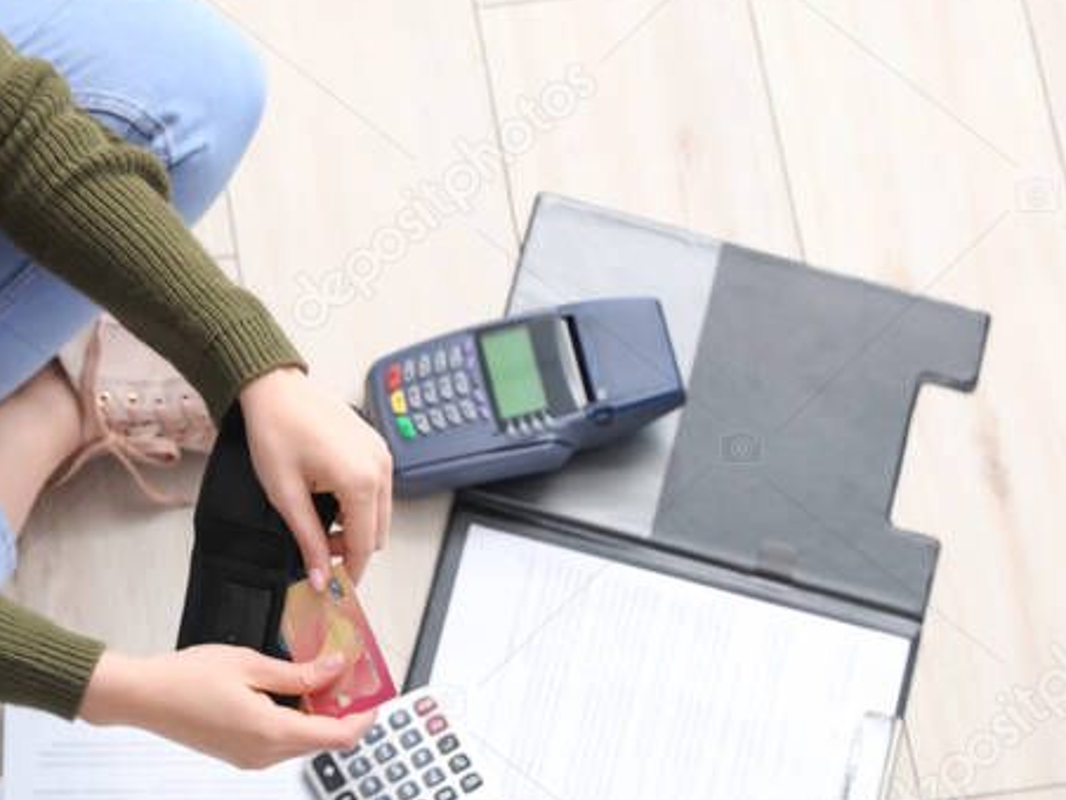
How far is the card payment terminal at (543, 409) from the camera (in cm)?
134.1
